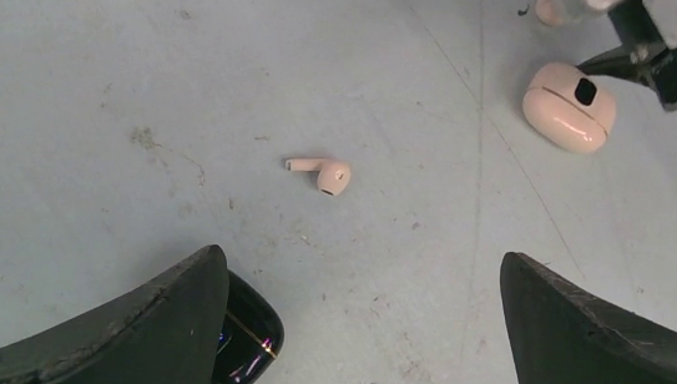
Compute the depth of the spot at (483,247) in camera coordinates. (in cm) No need to be exact.
28cm
Pick the nearer of the spot at (119,3) and the spot at (534,26).
The spot at (119,3)
How distant is the spot at (266,212) from the spot at (228,124)? (in cm) No need to be exact.
5cm
distance camera the spot at (185,212)
(in cm) No need to be exact.
25cm
